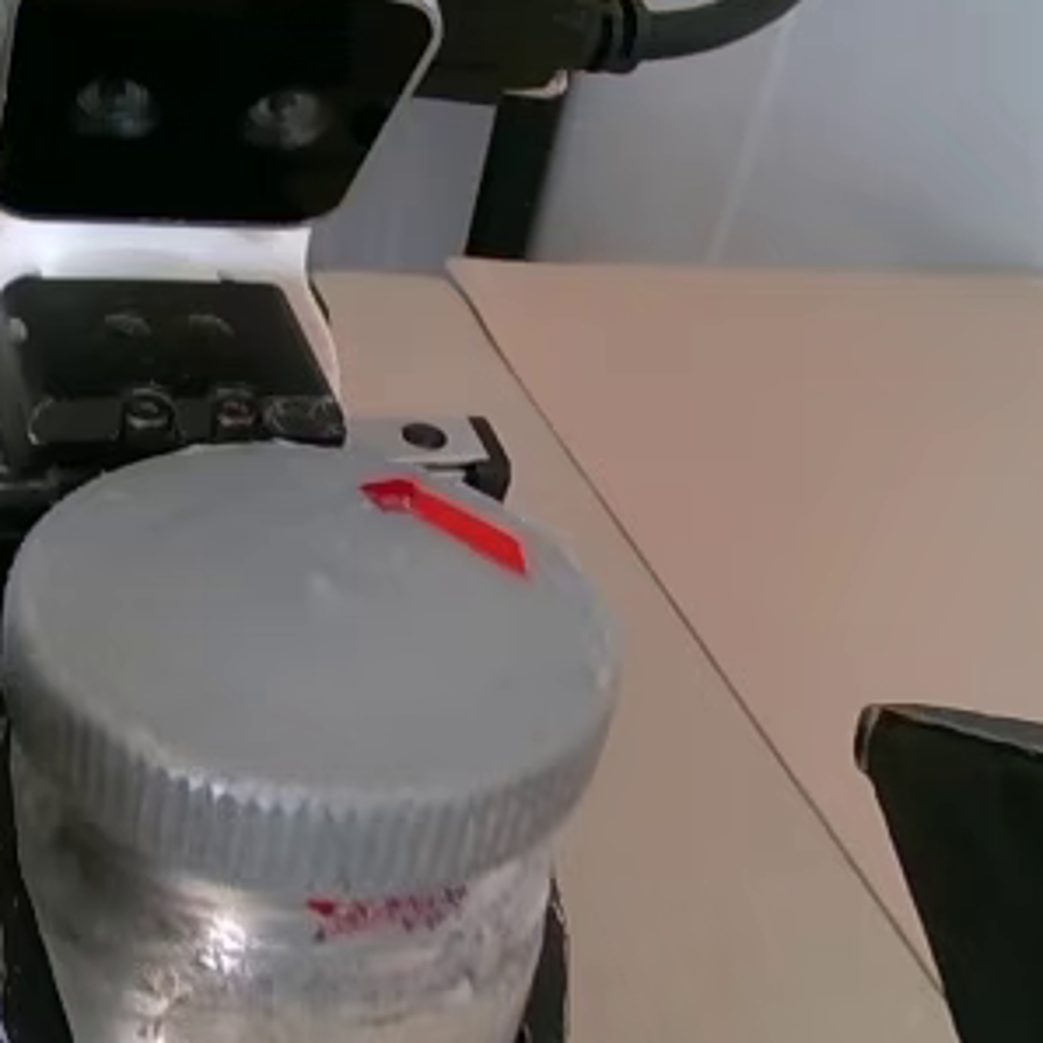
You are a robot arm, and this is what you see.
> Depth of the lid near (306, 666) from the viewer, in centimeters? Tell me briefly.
Seen from the camera, the lid near (306, 666) lies at a depth of 10.0 centimeters.
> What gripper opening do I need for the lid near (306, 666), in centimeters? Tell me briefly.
The width of the lid near (306, 666) is 4.6 centimeters.
